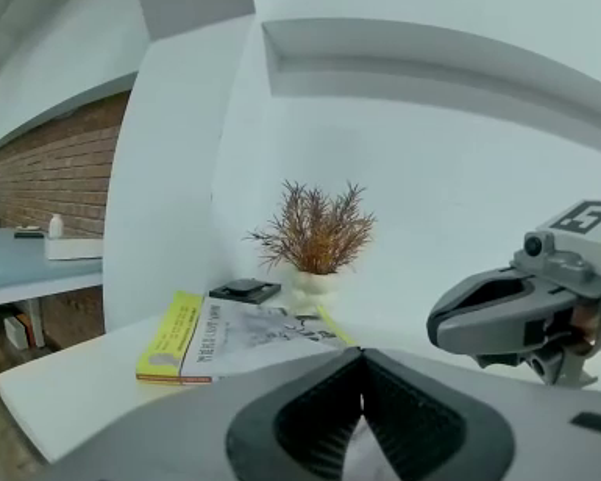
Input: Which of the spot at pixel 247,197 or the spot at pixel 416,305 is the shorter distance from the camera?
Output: the spot at pixel 416,305
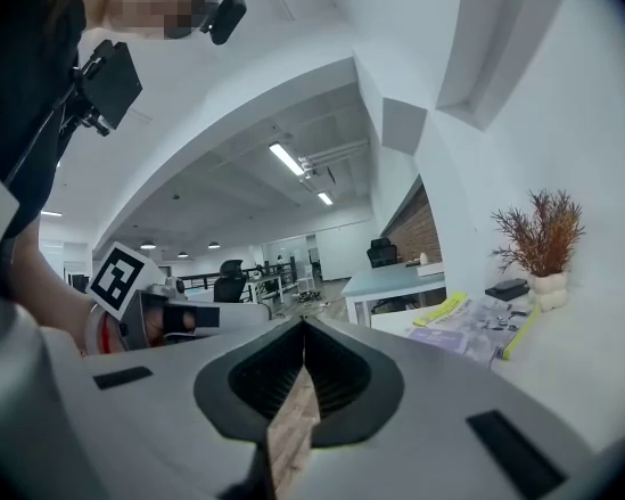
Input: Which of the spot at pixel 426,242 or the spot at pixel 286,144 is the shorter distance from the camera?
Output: the spot at pixel 426,242
